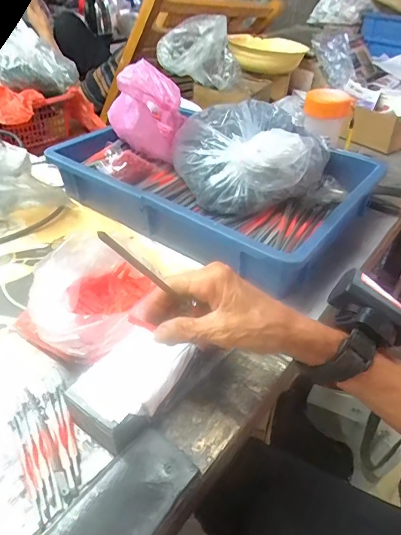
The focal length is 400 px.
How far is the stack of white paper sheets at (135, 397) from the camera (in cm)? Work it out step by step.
Endpoints: (187, 344), (96, 442)
True size ~ 11.4 cm
Apparent size = sqrt((187 - 96)**2 + (442 - 344)**2) = 134 px
Distance = focal length * true size / apparent size = 400 * 11.4 / 134 = 34.0 cm
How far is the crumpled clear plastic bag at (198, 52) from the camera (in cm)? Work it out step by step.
Endpoints: (157, 61), (237, 62)
True size ~ 17.4 cm
Apparent size = sqrt((237 - 157)**2 + (62 - 61)**2) = 80 px
Distance = focal length * true size / apparent size = 400 * 17.4 / 80 = 87.0 cm
